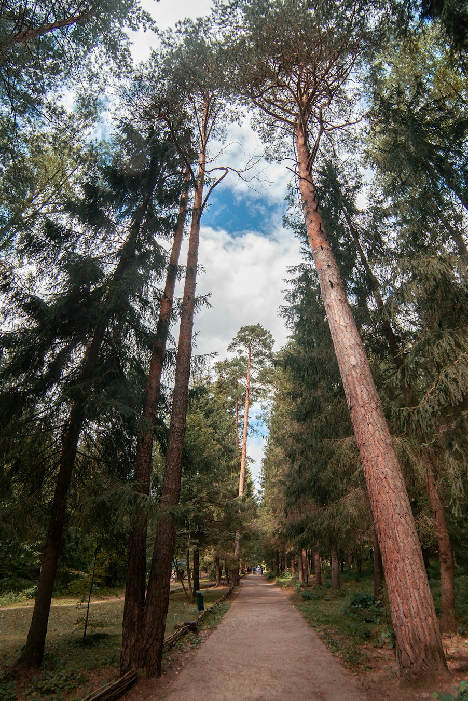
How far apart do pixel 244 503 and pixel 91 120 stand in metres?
16.2

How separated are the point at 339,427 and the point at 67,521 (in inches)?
274

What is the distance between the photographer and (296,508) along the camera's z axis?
51.3 feet

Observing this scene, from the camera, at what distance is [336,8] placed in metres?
6.81

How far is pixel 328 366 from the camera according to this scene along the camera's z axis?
922 centimetres

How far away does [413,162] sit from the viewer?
22.0ft

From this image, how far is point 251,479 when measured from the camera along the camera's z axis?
100ft

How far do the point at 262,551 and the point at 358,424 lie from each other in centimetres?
3335

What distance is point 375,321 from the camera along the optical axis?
8531mm

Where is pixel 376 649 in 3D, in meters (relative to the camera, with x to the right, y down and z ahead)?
(2.68, 5.63, 6.38)

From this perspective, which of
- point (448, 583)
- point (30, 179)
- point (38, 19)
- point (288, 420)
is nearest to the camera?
point (38, 19)

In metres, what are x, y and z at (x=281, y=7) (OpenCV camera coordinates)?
(1.01, -7.22, 7.38)

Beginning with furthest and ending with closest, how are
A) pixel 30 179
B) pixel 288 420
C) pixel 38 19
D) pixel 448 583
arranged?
pixel 288 420 > pixel 30 179 > pixel 448 583 > pixel 38 19

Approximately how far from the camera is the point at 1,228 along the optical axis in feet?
29.5

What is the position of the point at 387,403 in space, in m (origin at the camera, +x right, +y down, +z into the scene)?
(3.44, 1.20, 7.69)

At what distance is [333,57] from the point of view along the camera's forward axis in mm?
7694

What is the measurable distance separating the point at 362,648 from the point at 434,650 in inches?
135

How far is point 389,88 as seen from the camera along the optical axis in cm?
789

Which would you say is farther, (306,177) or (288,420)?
(288,420)

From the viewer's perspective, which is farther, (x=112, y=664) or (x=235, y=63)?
(x=235, y=63)

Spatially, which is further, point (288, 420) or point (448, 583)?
point (288, 420)

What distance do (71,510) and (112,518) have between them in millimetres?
1507

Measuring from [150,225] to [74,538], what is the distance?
7172mm
